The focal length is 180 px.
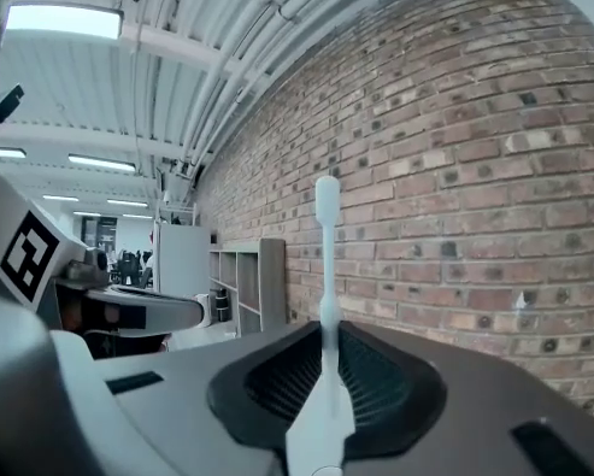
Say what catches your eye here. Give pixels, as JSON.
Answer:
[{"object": "brick wall", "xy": [517, 170]}]

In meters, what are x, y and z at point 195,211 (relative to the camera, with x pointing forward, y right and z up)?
(2.801, -1.629, 0.412)

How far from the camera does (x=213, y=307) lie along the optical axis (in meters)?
1.32

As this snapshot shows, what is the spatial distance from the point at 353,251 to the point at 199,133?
252.1 centimetres

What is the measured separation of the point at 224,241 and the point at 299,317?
112.7cm

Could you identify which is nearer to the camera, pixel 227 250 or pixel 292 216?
pixel 292 216

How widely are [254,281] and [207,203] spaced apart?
1748mm

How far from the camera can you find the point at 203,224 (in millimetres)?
2512

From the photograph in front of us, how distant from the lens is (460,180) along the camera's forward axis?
31.4 centimetres

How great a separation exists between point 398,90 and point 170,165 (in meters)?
3.71

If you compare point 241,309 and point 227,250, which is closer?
point 241,309

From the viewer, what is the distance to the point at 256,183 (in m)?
1.16

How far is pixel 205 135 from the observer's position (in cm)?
174.4

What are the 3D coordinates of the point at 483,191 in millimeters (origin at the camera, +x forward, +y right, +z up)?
(273, 411, 106)

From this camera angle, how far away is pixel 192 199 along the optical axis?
3.73 meters

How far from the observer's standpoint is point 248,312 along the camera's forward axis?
3.203 feet

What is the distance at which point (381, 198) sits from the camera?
487 millimetres

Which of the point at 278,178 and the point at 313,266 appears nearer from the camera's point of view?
the point at 313,266
